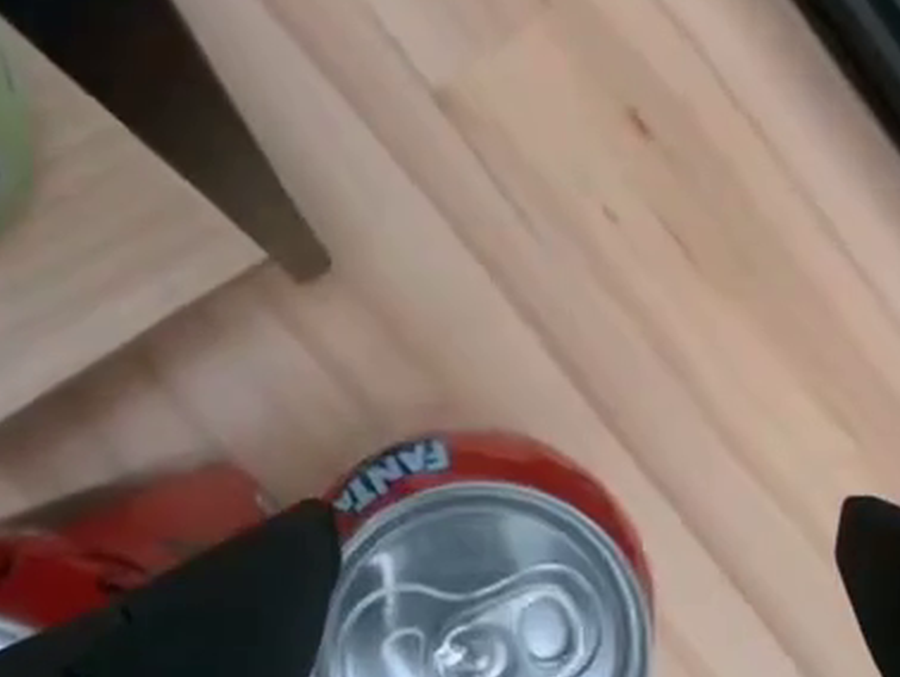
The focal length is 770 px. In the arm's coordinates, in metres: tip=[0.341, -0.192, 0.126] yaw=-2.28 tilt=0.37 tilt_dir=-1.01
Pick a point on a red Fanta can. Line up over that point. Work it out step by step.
Red Fanta can: at (470, 616)
Going straight down, the gripper lands at: (585, 513)
Gap right in the image ≈ -0.017 m
Gap up in the image ≈ -0.015 m
Image right, in the arm's axes = (cos(yaw), sin(yaw)) = (cos(-2.28), sin(-2.28)) = (-0.651, -0.759)
Image up, in the arm's axes = (-sin(yaw), cos(yaw)) = (0.759, -0.651)
Move = gap right × image right + gap up × image up = -0.017 × (-0.651, -0.759) + (-0.015) × (0.759, -0.651) = (0.000, 0.023) m
Goal = tip + move = (0.341, -0.192) + (0.000, 0.023) = (0.341, -0.169) m
Distance to move = √(0.000² + 0.023²) = 0.023 m
Lined up to begin with (within 0.02 m)? 0.023 ≥ 0.02, so no
